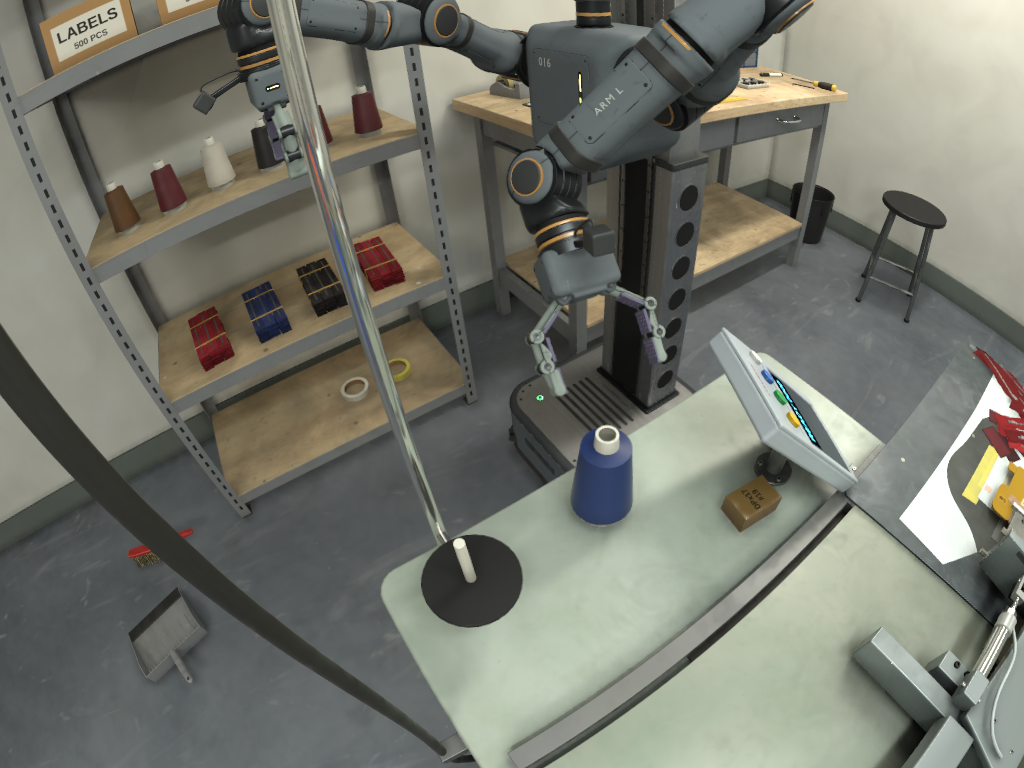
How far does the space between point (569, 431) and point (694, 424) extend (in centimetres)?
70.5

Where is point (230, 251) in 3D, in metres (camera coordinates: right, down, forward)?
(-0.896, -0.422, 1.487)

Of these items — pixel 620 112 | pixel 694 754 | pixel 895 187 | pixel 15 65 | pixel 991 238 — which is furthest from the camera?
pixel 895 187

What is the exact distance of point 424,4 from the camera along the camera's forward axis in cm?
65.3

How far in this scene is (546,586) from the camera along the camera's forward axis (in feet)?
1.780

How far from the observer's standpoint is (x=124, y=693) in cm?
107.9

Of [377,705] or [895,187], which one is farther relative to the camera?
[895,187]

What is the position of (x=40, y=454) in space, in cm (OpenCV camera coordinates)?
(-173.0, 25.9, 138.9)

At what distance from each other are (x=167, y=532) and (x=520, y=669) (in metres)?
0.445

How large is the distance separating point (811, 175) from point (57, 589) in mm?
3469

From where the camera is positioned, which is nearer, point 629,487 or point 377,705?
point 377,705

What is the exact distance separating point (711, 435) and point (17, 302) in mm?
1869

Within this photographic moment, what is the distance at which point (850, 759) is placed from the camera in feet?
1.115

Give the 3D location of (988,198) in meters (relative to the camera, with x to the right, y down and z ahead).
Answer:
(2.222, -0.865, 1.651)

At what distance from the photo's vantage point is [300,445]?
1613 millimetres

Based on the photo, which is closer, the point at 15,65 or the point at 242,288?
the point at 15,65

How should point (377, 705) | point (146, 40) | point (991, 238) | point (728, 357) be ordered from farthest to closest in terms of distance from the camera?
point (991, 238) → point (146, 40) → point (728, 357) → point (377, 705)

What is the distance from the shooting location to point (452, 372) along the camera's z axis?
5.908 ft

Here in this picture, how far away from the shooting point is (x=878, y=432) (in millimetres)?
1556

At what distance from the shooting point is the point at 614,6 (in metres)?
0.826

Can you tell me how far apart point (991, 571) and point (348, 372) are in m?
1.859

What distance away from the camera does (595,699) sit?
431 mm

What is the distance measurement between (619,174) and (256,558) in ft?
4.779
